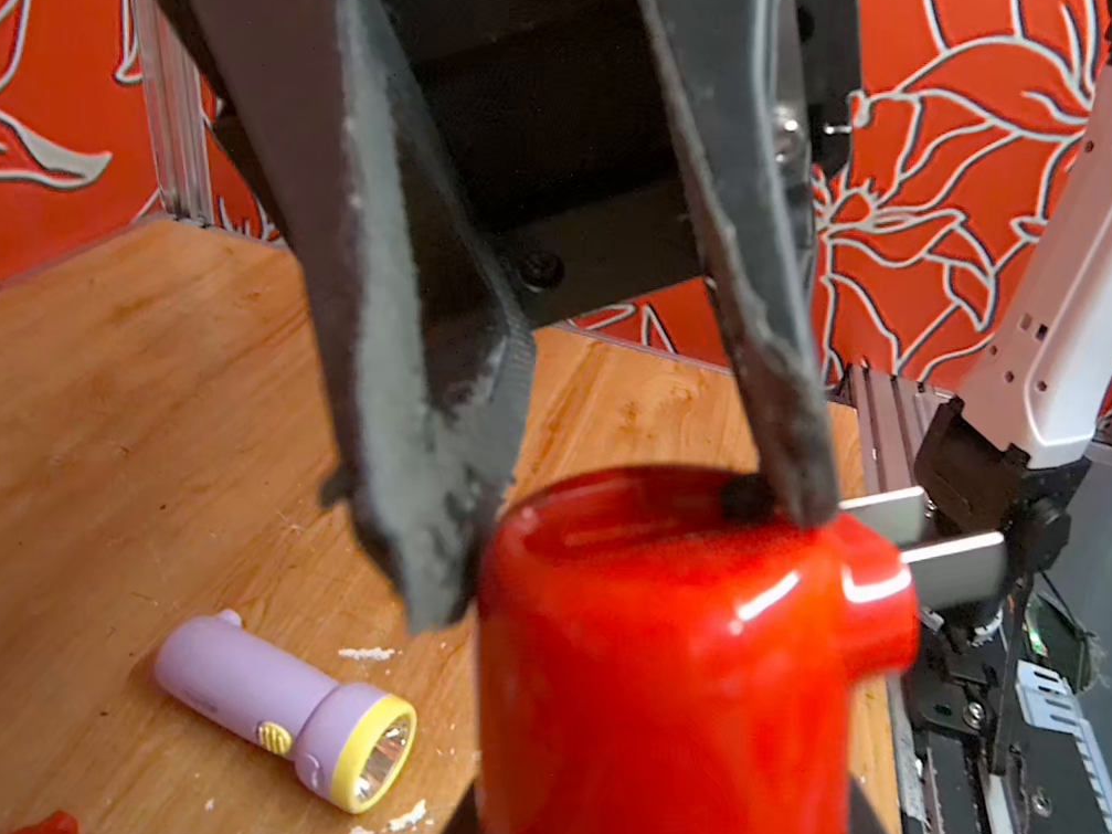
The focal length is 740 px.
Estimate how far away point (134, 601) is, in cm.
39.7
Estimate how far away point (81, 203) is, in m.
0.68
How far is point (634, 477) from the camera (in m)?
0.08
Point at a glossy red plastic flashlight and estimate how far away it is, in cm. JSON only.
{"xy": [705, 608], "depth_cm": 6.0}
